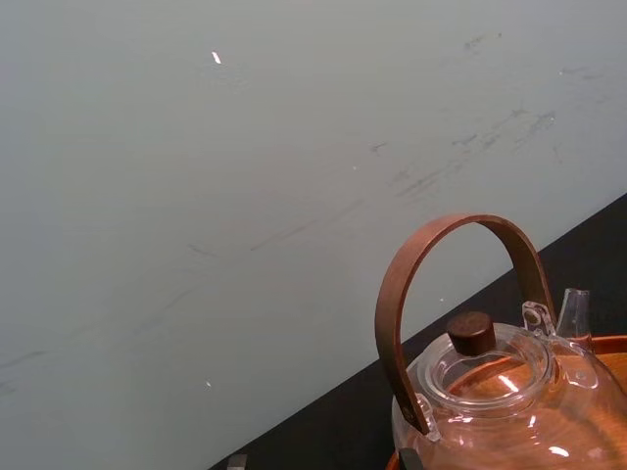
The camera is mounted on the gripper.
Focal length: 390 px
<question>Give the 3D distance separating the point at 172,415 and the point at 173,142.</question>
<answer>The distance separating the point at 172,415 and the point at 173,142 is roughly 10.9 inches.</answer>
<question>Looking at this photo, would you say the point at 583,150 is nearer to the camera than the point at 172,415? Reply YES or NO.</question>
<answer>NO</answer>
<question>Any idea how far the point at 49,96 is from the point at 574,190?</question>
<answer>As the crow flies, the point at 49,96 to the point at 574,190 is 23.7 inches.</answer>
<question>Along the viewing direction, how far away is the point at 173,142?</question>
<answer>In this image, the depth of the point at 173,142 is roughly 14.2 inches.</answer>
